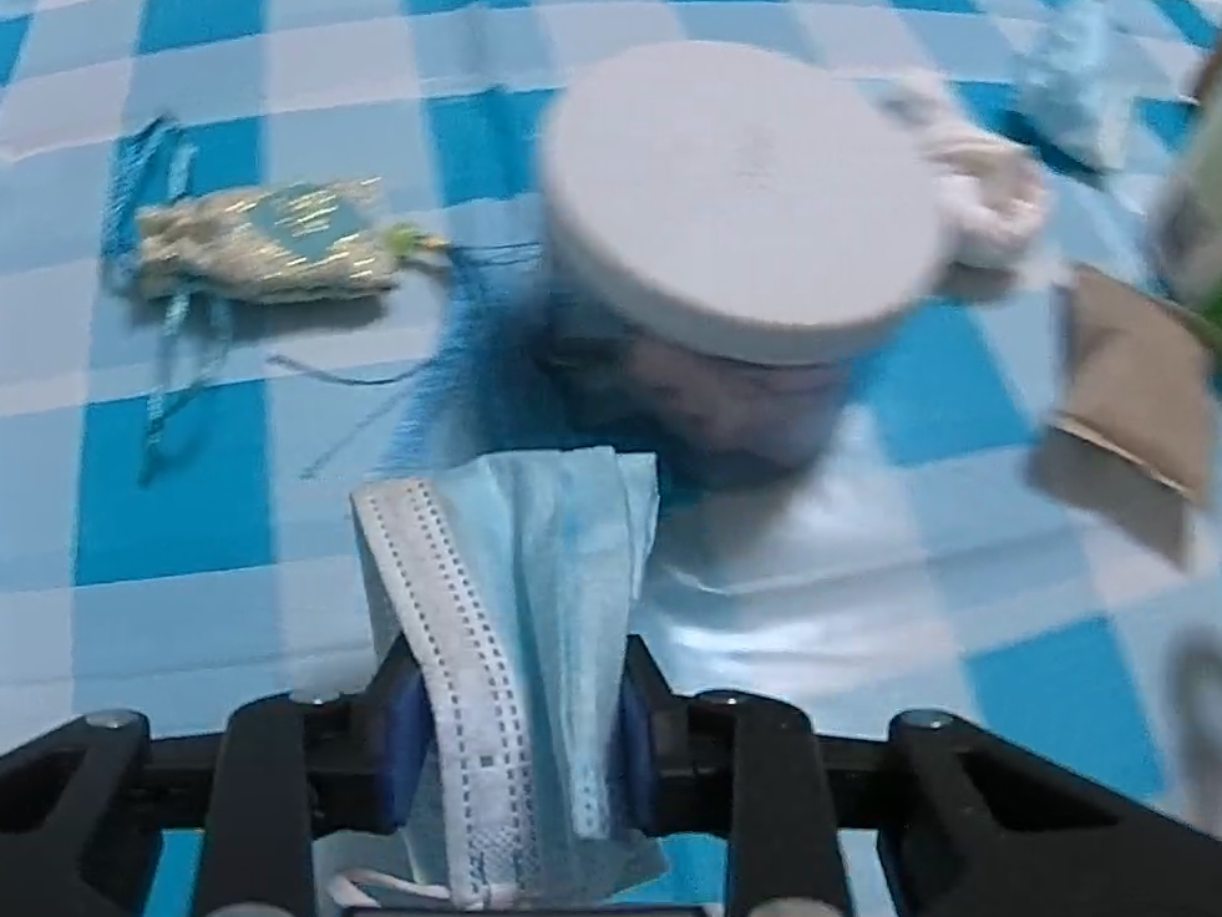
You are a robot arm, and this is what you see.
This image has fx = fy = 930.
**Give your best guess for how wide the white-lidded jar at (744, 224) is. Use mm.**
84mm

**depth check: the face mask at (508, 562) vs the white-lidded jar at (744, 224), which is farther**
The white-lidded jar

